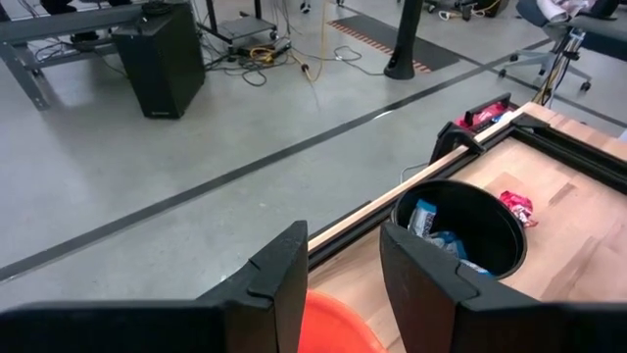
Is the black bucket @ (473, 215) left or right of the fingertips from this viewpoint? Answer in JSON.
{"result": "right"}
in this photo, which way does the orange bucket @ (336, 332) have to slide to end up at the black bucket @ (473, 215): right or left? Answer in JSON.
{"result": "right"}
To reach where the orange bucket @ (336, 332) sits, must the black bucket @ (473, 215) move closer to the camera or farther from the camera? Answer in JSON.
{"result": "closer"}
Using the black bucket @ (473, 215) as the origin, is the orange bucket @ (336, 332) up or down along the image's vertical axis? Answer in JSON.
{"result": "down"}
